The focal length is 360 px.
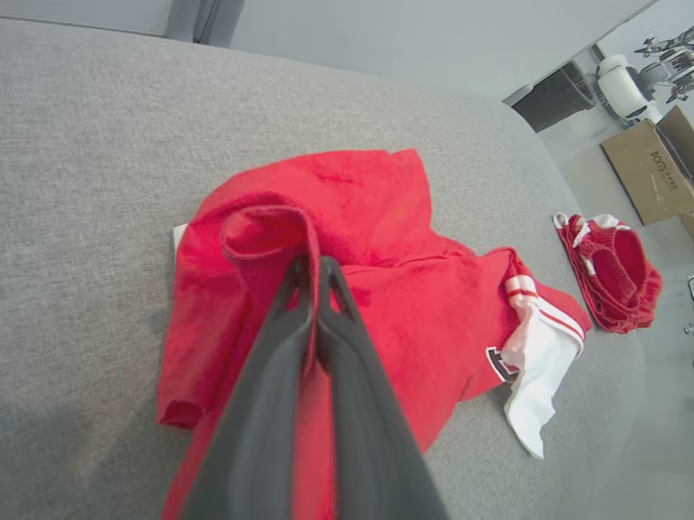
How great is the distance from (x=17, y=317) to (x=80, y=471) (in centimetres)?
6.5

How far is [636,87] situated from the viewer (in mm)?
2789

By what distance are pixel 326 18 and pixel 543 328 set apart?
26.60 inches

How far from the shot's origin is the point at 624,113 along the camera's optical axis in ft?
9.38

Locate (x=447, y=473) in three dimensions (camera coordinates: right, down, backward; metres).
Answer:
(0.063, 0.135, -0.233)

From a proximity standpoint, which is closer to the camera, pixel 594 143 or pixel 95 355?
pixel 95 355

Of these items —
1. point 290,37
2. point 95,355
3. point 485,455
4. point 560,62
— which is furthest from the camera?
point 560,62

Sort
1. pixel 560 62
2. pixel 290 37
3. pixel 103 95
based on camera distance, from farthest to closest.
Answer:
pixel 560 62, pixel 290 37, pixel 103 95

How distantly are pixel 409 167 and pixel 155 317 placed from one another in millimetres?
167

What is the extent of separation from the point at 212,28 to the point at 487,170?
1.689 feet

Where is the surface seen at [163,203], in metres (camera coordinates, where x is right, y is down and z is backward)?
(-0.097, -0.030, -0.175)

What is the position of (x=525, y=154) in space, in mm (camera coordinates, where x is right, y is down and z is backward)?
(252, -151, -524)

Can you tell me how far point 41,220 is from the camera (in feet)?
0.45

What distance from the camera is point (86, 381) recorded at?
131 millimetres

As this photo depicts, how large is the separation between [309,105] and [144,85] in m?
0.13

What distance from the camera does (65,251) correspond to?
0.14 meters

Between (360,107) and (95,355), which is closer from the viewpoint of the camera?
(95,355)

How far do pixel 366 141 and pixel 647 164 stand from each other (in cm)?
275.7

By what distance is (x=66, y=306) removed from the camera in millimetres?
134

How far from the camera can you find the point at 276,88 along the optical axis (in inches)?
10.63

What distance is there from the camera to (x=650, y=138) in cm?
228.7

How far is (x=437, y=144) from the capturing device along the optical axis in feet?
1.23
